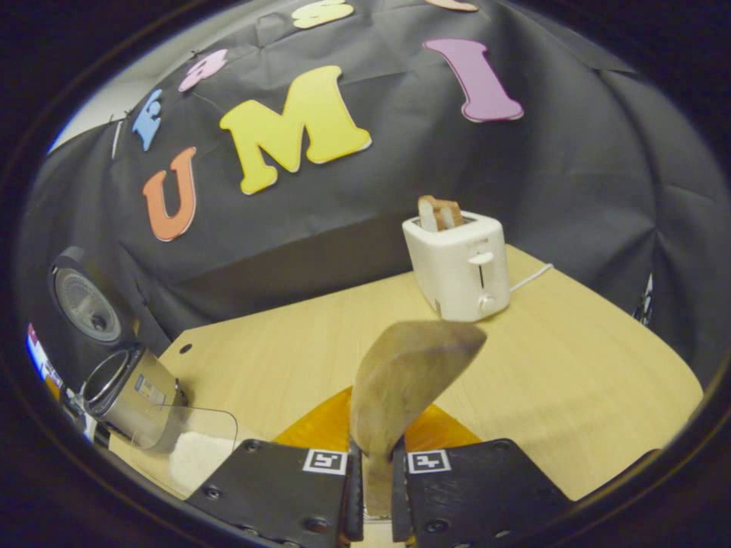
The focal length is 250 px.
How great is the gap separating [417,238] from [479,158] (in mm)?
291

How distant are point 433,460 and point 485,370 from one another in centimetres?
25.3

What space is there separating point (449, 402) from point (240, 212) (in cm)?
63.1

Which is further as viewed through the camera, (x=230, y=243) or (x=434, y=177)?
(x=230, y=243)

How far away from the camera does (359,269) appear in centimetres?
60.8

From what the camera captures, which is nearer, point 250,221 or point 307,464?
point 307,464

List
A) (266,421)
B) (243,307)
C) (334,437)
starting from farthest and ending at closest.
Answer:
1. (243,307)
2. (266,421)
3. (334,437)

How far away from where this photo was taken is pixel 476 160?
1.511 feet

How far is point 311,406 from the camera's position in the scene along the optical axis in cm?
29.2

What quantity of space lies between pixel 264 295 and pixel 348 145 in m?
0.488

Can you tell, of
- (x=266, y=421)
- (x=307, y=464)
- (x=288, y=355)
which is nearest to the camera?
(x=307, y=464)

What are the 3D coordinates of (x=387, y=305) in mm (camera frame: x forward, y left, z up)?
(505, -45, -72)

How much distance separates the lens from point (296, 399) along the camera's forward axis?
0.313 m

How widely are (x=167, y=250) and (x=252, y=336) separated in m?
0.468

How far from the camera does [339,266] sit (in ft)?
1.987

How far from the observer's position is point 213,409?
31.6 cm

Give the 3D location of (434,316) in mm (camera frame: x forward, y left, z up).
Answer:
(418, -120, -81)

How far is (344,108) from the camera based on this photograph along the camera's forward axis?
0.438 m

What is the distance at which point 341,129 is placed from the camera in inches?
18.17

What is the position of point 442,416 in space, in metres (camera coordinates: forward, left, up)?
(0.097, -0.036, -0.076)

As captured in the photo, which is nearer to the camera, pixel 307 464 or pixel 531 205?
pixel 307 464

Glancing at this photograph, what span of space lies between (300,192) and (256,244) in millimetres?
187

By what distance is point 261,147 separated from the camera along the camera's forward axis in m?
0.494
